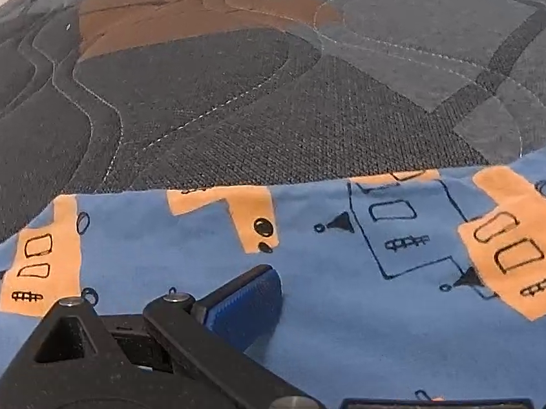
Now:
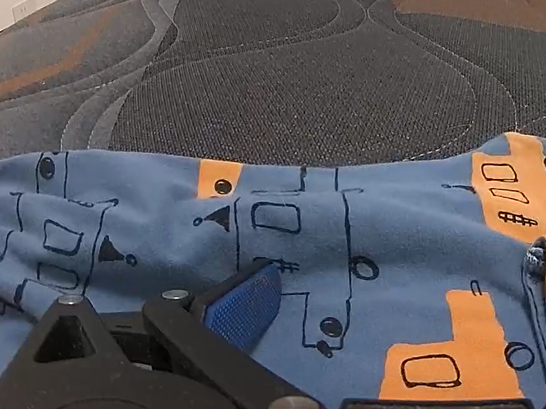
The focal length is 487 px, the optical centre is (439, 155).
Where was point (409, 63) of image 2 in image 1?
[49, 127]
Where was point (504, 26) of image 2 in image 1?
[169, 41]
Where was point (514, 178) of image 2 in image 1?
[42, 252]
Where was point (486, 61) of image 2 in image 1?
[121, 97]
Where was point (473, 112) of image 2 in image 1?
[71, 171]
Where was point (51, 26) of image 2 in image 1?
out of view
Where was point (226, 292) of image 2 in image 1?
on the gripper
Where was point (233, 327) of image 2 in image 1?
on the gripper
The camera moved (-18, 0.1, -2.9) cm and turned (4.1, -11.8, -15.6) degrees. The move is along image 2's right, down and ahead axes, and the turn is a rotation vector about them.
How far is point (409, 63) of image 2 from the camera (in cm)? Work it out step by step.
In image 1: (49, 127)
Lens distortion: too large to triangulate
Depth by eye ≈ 33.9 cm
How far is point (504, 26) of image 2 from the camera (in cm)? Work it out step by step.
In image 1: (169, 41)
Lens distortion: too large to triangulate
Depth by eye ≈ 43.4 cm
